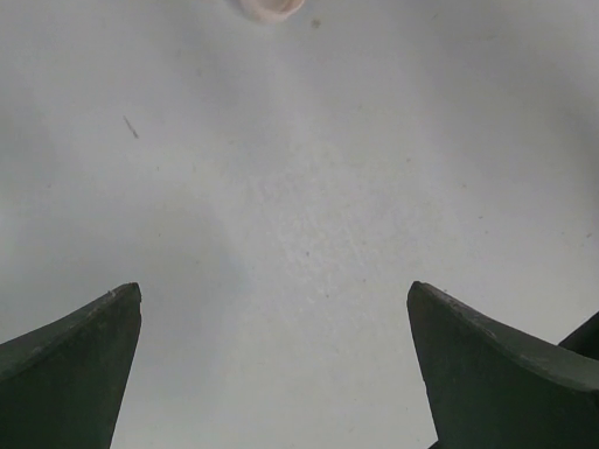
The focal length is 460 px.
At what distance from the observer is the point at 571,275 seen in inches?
12.40

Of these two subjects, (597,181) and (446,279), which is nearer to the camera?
(446,279)

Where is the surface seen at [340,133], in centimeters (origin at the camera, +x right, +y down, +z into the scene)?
(2.1, -4.7, 24.0)

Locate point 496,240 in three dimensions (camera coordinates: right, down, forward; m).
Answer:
(0.122, 0.010, 0.286)

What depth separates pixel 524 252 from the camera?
0.972 feet

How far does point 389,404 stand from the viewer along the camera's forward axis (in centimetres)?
26.0

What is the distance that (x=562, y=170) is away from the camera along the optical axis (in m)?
0.31

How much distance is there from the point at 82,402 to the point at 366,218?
0.17 m

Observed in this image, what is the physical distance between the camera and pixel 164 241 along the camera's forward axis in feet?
0.68

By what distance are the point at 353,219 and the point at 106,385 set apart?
157mm

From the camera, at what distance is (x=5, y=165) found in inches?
7.11

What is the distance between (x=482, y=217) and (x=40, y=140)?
24.1cm

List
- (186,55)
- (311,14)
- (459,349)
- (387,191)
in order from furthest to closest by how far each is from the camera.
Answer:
(387,191) → (311,14) → (186,55) → (459,349)

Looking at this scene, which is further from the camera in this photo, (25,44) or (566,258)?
(566,258)

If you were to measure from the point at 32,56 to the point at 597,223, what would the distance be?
0.35 m

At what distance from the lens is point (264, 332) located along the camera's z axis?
0.23 metres

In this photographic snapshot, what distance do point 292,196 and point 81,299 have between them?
0.11 m

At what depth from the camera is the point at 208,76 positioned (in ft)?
0.69

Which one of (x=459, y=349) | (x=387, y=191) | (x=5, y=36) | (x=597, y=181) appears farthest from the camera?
(x=597, y=181)

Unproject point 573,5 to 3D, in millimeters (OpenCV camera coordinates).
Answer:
(175, -140, 302)

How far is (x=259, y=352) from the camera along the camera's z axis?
228 millimetres

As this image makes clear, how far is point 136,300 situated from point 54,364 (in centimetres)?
5.5
